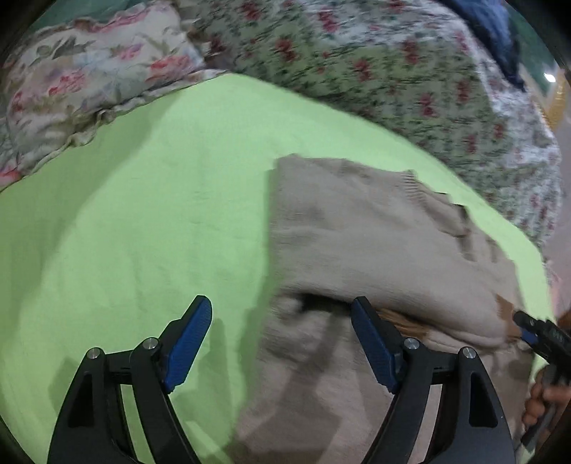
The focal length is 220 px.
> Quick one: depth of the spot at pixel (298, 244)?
Its depth is about 16.6 cm.
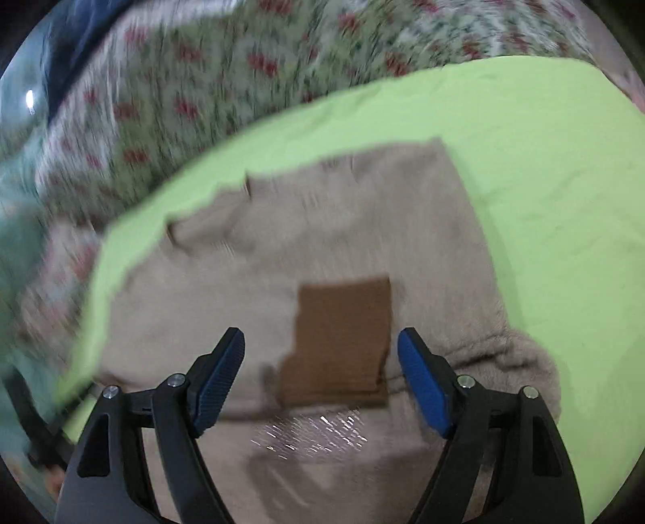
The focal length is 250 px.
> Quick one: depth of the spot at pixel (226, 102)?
Its depth is about 31.6 cm.
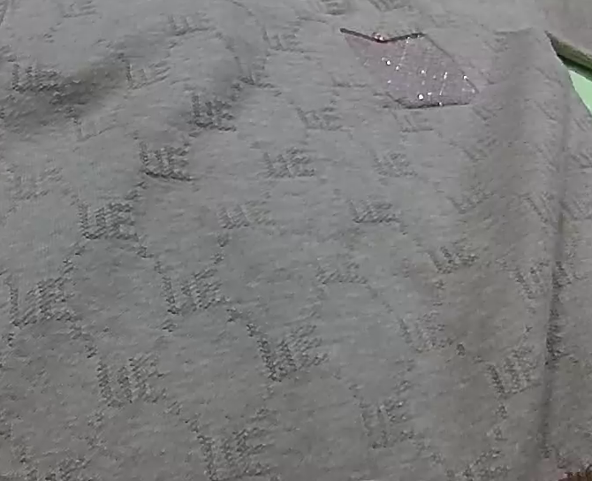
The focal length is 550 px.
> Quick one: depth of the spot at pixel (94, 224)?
Its depth is about 22.5 cm.
